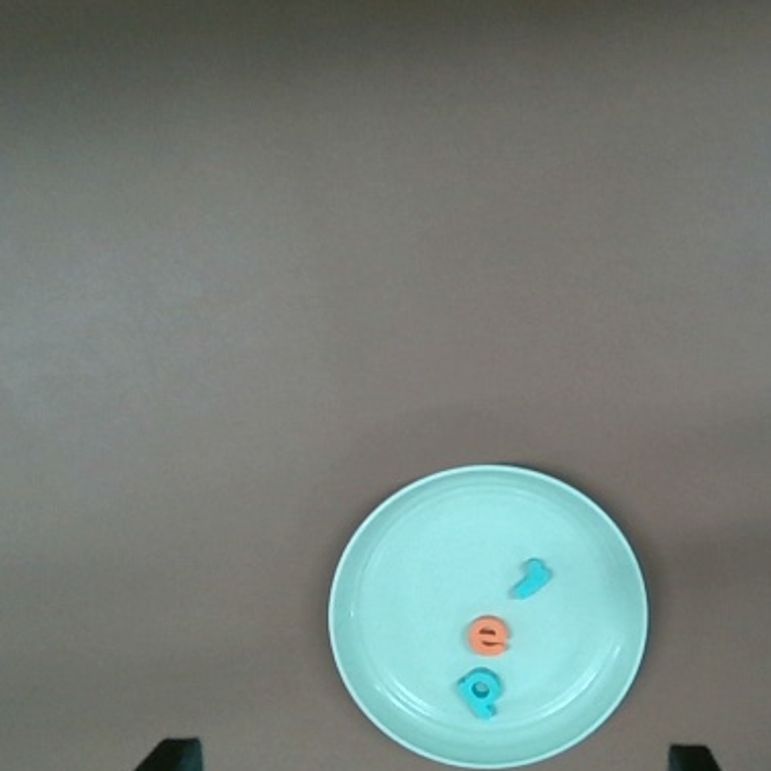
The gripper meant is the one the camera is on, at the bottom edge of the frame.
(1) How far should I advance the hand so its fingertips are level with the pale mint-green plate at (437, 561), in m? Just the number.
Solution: 0.339
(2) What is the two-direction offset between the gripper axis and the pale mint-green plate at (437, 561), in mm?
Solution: 22 left, 35 down
